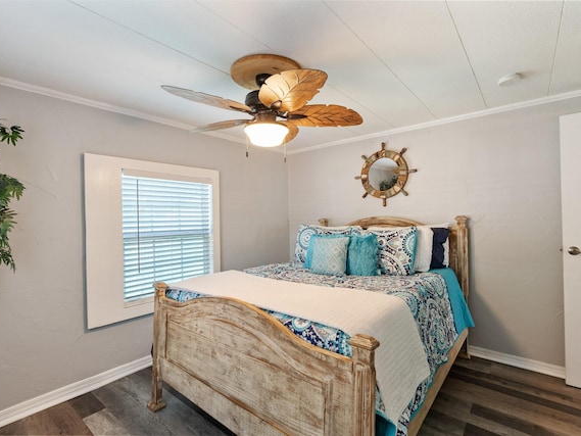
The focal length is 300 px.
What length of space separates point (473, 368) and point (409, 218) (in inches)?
57.8

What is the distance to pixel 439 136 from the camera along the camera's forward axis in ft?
9.67

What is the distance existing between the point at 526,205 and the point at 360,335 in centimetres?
229

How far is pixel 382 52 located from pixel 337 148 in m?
1.98

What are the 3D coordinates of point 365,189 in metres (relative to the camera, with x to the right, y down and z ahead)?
(0.87, -0.33, 3.45)

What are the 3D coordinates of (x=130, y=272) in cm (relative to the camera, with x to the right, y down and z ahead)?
(-141, 48, 263)

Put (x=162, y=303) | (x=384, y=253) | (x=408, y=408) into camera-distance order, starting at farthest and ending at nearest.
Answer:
1. (x=384, y=253)
2. (x=162, y=303)
3. (x=408, y=408)

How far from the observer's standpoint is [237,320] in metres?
1.61

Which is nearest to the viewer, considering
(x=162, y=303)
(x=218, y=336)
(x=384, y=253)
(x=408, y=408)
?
(x=408, y=408)

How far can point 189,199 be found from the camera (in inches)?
121

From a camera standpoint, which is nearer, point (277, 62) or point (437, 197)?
point (277, 62)

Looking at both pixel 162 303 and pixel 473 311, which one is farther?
pixel 473 311

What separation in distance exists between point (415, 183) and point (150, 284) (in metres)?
2.81

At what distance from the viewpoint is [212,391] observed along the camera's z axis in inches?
67.4

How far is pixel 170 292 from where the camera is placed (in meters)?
2.14

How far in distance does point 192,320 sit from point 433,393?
1.52m

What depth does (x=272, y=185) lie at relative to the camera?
3.98 metres

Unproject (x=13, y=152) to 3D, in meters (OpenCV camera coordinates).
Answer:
(-1.88, -0.44, 2.04)

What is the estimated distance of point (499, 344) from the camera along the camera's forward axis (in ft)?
8.72

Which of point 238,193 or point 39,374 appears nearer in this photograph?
point 39,374

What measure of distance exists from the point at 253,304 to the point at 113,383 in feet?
5.68

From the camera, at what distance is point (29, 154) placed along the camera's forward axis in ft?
6.93

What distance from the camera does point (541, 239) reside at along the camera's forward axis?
2.45 metres
